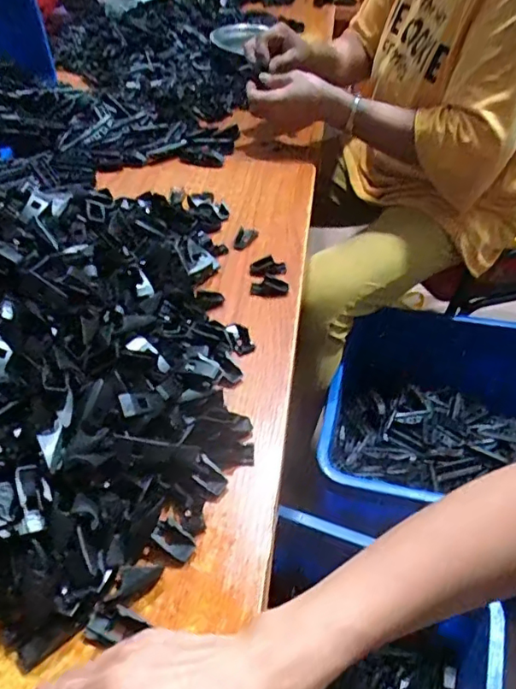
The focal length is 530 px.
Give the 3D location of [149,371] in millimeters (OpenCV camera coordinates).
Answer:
(-88, 22, 438)

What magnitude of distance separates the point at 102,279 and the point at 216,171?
1.284ft

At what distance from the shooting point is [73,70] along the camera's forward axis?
124.5 centimetres

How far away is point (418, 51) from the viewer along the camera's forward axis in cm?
84.3

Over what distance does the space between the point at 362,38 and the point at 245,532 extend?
1012mm

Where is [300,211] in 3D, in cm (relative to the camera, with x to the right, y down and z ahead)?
(5.6, -17.7, 71.4)

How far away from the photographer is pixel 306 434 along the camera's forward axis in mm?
831

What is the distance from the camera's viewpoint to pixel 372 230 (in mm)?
833

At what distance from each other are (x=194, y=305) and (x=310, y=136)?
0.50 meters

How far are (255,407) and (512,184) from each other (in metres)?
0.66

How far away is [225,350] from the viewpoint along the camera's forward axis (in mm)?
499

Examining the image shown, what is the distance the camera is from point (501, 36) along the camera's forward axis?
738 millimetres

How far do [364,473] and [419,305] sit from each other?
75.8 cm

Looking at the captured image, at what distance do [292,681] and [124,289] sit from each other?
0.34 metres

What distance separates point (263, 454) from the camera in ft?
1.38

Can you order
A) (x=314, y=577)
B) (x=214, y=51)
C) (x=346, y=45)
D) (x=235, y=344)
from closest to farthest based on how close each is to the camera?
(x=235, y=344)
(x=314, y=577)
(x=346, y=45)
(x=214, y=51)

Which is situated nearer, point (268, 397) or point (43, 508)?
point (43, 508)

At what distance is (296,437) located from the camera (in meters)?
0.81

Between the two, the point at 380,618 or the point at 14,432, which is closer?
the point at 380,618

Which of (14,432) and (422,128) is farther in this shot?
(422,128)

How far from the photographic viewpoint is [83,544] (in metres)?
0.34

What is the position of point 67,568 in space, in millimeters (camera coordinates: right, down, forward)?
(-118, 138, 331)

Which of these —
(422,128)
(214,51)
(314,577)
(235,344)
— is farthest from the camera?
(214,51)
